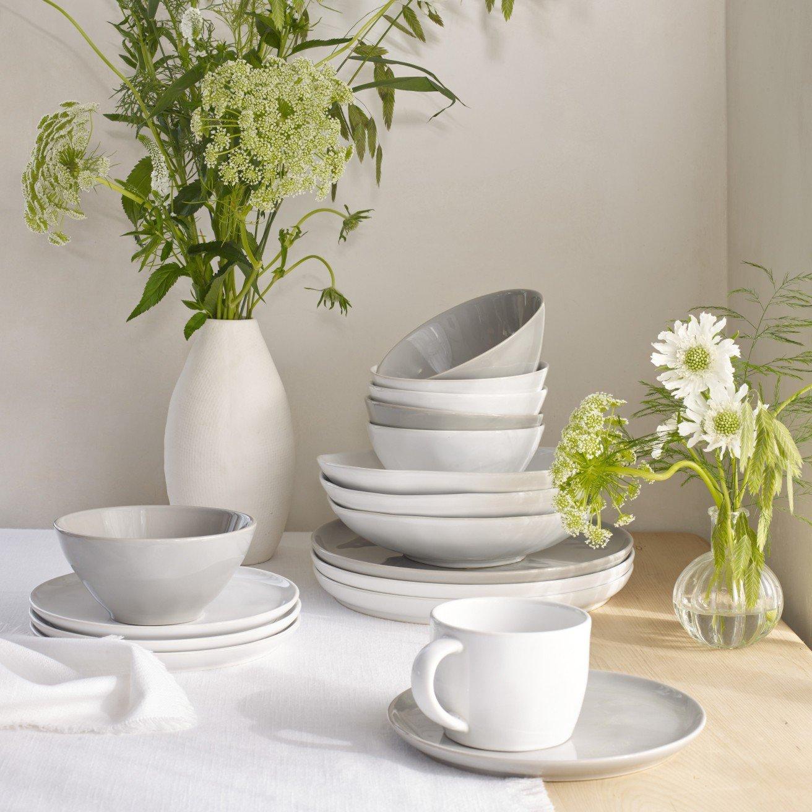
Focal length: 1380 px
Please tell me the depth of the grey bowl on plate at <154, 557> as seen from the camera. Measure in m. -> about 1.04 meters
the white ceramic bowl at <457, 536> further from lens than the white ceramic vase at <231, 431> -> nope
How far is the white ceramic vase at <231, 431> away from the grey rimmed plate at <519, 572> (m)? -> about 0.35 meters
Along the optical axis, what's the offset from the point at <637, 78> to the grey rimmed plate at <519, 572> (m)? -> about -0.38 meters
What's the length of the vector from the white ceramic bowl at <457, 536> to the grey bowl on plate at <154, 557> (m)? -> about 0.28 meters
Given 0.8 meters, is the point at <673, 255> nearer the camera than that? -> nope
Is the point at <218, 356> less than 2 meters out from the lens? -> yep
